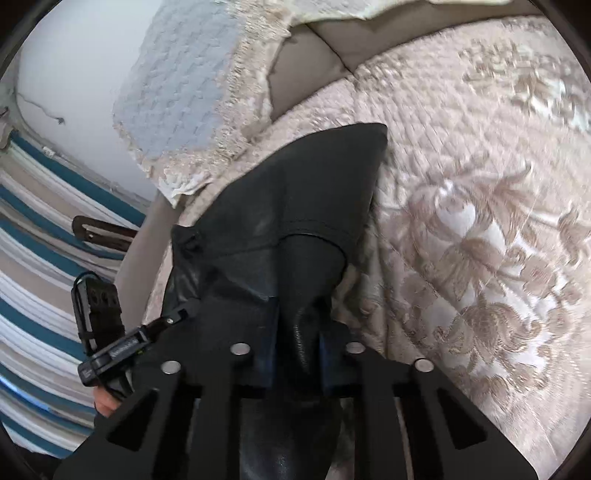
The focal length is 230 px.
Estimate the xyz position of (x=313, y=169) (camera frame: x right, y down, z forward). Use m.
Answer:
(0.014, -0.056, 0.158)

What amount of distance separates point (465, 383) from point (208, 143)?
0.632m

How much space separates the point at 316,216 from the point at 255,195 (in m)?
0.055

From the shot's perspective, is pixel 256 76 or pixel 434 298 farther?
pixel 256 76

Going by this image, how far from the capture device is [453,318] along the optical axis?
0.097 meters

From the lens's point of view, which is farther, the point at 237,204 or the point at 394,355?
the point at 237,204

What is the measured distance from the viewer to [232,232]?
0.167 metres

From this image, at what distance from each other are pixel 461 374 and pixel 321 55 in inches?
20.93

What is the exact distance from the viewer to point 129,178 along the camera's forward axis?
1229 mm

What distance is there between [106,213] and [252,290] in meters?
1.619

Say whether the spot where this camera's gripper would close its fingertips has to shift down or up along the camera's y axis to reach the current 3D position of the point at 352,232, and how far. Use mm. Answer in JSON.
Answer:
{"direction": "up", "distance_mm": 46}

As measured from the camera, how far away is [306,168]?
160mm

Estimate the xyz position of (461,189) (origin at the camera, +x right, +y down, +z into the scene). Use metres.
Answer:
(0.117, -0.040, 0.123)

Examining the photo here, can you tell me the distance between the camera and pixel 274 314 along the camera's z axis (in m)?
0.104

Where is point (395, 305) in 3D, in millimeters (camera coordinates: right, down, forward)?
(65, 38, 131)

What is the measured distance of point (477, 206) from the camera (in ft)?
0.359

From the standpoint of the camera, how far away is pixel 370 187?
0.535 ft

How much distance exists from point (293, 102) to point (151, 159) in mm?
541

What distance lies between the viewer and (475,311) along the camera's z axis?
0.289 ft

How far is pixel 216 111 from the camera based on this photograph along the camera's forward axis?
0.439 m

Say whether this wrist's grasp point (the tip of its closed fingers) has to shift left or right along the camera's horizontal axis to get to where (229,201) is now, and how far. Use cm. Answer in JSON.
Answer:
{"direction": "left", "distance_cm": 5.5}

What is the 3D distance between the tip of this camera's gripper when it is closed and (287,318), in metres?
0.022

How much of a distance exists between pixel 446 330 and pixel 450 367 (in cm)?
2.1

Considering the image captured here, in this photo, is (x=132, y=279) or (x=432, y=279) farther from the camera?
(x=132, y=279)

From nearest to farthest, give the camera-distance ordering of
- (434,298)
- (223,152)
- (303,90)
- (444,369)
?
(444,369) → (434,298) → (303,90) → (223,152)

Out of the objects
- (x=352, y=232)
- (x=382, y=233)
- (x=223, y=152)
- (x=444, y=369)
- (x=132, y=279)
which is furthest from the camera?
(x=132, y=279)

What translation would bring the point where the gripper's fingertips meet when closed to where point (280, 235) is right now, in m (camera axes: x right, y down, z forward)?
(-0.009, -0.044, 0.010)
